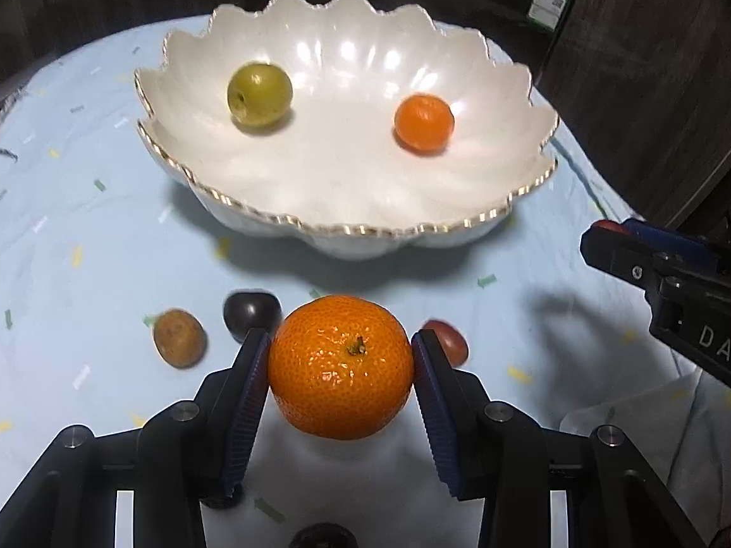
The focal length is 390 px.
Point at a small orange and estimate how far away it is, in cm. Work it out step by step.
Position in the image: (424, 123)
Opposite edges: (395, 113), (452, 135)
Span in the image = √((452 - 395)² + (135 - 113)²) = 61 px
Real span ≈ 4.4 cm
Distance from the camera = focal length × real span / span in the image = 390 × 4.4 / 61 = 28.1 cm
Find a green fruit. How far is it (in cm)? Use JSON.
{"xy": [259, 95], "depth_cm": 24.7}
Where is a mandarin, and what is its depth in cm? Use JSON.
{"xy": [340, 366], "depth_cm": 9.7}
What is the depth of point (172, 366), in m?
0.17
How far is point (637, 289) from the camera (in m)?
0.23
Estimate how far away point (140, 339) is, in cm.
17.9
